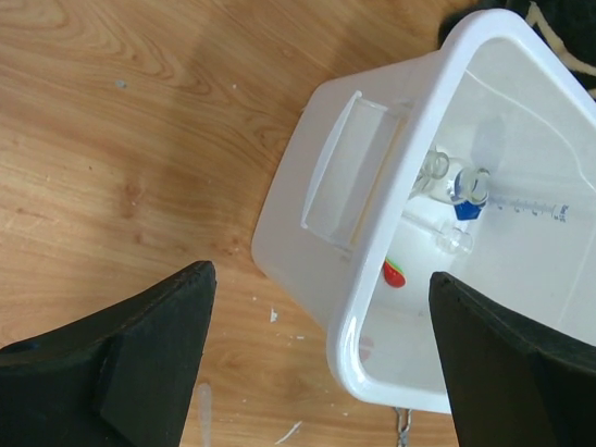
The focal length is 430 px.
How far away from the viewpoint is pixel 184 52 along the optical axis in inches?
12.50

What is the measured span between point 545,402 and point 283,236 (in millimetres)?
257

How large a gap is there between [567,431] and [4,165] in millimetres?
325

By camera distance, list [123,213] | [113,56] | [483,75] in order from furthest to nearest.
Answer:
1. [123,213]
2. [113,56]
3. [483,75]

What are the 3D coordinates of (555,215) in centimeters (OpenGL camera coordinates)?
(25.1, 0.7, -39.8)

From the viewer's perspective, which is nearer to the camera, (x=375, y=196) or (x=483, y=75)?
(x=375, y=196)

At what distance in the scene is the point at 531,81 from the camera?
0.850 ft

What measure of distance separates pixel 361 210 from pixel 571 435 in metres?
0.173

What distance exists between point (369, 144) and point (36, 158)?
218 mm

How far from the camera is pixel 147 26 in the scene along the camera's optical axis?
303 mm

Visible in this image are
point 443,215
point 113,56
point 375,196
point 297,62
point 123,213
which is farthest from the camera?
point 443,215

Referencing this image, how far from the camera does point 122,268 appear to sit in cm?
32.9

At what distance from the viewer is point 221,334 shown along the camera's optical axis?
381 mm

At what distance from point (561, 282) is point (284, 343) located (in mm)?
292

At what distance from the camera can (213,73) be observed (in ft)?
1.087

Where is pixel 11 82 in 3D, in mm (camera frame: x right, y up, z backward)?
(-179, 89, -274)

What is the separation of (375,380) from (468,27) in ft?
0.631

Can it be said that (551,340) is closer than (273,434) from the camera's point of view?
Yes

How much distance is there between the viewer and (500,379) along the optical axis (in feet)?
0.282

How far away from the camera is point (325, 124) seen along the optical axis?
1.041ft

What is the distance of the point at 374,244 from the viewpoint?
0.211m

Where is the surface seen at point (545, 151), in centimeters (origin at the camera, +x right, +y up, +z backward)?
(21.5, 6.3, -35.5)

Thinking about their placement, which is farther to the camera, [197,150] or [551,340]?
[197,150]
